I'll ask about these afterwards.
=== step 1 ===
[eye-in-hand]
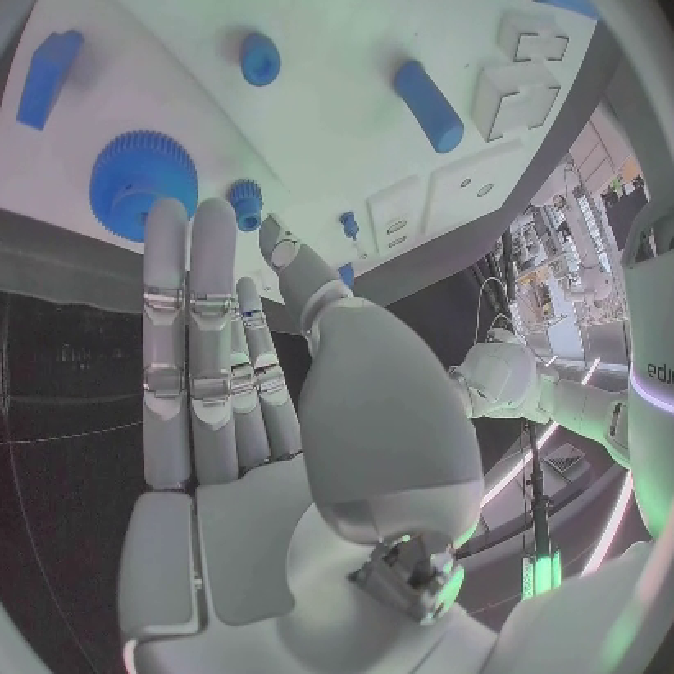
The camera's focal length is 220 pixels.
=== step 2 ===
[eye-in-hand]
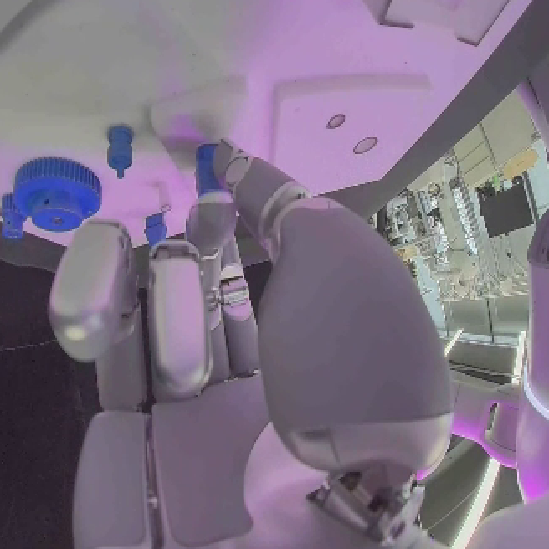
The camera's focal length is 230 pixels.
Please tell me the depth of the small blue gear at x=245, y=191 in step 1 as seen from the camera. roughly 11.3 centimetres
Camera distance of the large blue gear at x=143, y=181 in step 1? roughly 6.6 centimetres
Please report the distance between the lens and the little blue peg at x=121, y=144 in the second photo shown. roughly 9.0 centimetres
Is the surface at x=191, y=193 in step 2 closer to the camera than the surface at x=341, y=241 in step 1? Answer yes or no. yes
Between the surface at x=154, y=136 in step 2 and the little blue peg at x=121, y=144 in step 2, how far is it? roughly 2.1 centimetres
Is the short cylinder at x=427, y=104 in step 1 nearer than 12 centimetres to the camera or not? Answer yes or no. yes
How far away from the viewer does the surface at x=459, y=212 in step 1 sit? roughly 25.1 centimetres
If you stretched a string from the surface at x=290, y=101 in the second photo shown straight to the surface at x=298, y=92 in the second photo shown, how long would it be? roughly 0.6 centimetres
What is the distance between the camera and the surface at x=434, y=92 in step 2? roughly 12.6 centimetres
